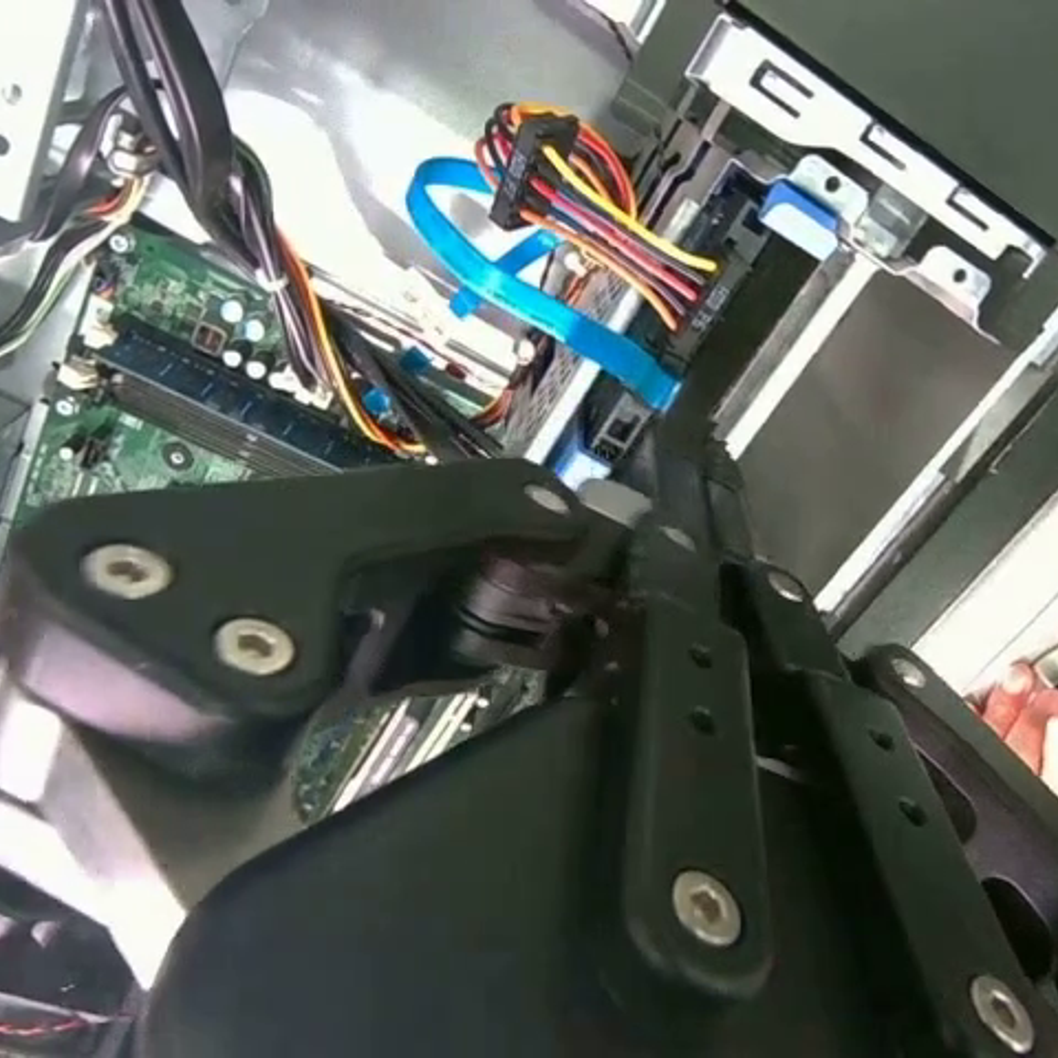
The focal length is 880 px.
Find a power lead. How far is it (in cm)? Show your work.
Location: (545, 131)
Endpoints: (514, 228), (553, 116)
Size in the image = sqrt((553 - 514)**2 + (228 - 116)**2) = 119 px
True size ~ 2.5 cm
Distance from the camera = focal length * true size / size in the image = 880 * 2.5 / 119 = 18.5 cm
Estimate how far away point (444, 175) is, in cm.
21.1
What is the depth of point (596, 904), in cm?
6.7
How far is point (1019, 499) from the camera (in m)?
0.200
